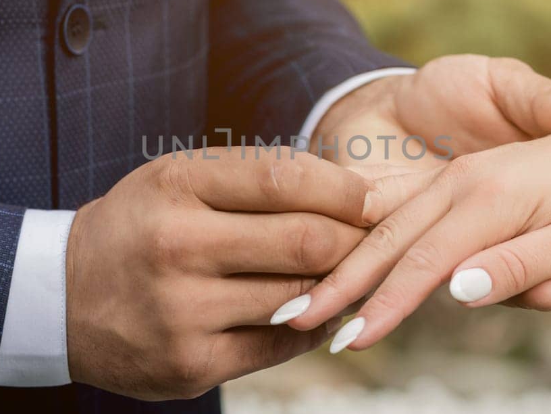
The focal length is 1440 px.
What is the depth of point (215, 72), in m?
0.827
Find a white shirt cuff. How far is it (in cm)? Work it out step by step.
Location: (36, 305)
Endpoints: (28, 385), (46, 210)
Apparent span = √((46 - 28)² + (385 - 210)²) = 176 px
True span ≈ 7.3 cm
Depth = focal length · true span / apparent span = 1440 · 7.3 / 176 = 59.7 cm
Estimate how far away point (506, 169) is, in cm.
63.0
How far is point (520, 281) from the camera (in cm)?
58.6
